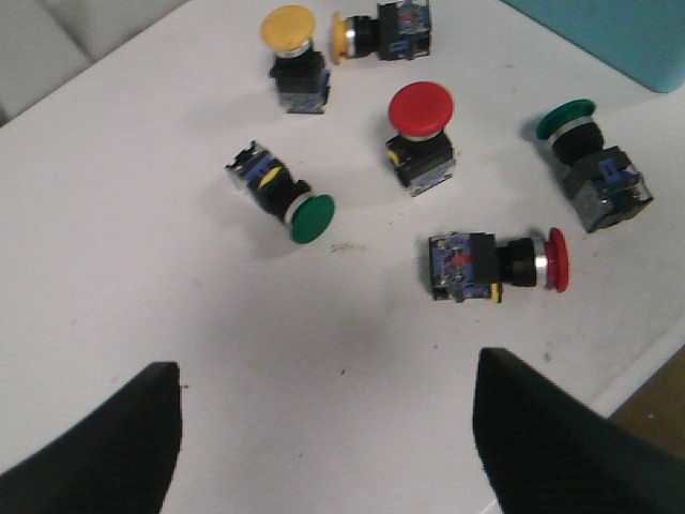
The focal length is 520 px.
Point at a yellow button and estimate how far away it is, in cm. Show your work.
Location: (289, 27)
Opposite edges: (261, 28), (314, 28)
Apparent span = 314 - 261 = 53 px
Physical span ≈ 3.6 cm
Depth = focal length · physical span / apparent span = 520 · 3.6 / 53 = 35.3 cm
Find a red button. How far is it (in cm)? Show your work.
Location: (422, 107)
Opposite edges: (389, 109), (453, 109)
Apparent span = 453 - 389 = 64 px
Physical span ≈ 3.7 cm
Depth = focal length · physical span / apparent span = 520 · 3.7 / 64 = 30.1 cm
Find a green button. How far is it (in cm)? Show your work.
Location: (313, 216)
Opposite edges: (292, 237), (331, 198)
Apparent span = √((331 - 292)² + (237 - 198)²) = 55 px
Physical span ≈ 3.7 cm
Depth = focal length · physical span / apparent span = 520 · 3.7 / 55 = 35.0 cm
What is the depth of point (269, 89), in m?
0.43
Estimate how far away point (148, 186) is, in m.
0.41
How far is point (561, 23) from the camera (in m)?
0.39
